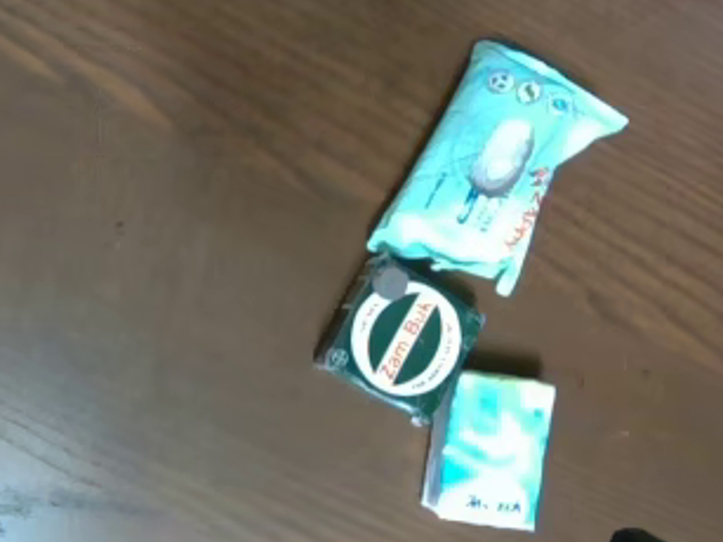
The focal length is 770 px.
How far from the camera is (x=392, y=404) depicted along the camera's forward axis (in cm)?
38.5

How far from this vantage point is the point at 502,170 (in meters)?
0.394

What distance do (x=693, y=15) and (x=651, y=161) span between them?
8.8 cm

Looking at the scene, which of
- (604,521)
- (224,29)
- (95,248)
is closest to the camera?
(95,248)

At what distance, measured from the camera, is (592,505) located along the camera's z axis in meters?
0.439

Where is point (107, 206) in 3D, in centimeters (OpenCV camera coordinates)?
(-12.8, -3.3, 37.1)

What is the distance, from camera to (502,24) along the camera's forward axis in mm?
440

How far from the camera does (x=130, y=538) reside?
365 mm

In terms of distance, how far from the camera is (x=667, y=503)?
0.452 m

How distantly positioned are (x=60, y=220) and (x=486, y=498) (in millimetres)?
252

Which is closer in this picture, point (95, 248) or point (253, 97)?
point (95, 248)

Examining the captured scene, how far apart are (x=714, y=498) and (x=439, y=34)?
0.979 ft

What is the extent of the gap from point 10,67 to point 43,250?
3.68 inches

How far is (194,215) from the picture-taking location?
0.384m

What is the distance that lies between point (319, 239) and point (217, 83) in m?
0.096

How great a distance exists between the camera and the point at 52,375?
0.359 m

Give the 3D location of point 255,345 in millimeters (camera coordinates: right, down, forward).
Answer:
(-56, 38, 389)

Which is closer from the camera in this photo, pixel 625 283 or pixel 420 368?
pixel 420 368

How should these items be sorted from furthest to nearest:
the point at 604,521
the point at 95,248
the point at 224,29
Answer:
the point at 604,521 > the point at 224,29 > the point at 95,248

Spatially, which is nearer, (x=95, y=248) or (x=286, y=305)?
(x=95, y=248)

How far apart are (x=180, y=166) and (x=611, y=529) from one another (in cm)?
30.4

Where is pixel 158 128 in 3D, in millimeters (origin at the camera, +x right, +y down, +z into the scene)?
(-104, -73, 381)

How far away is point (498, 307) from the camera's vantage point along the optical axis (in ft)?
1.408
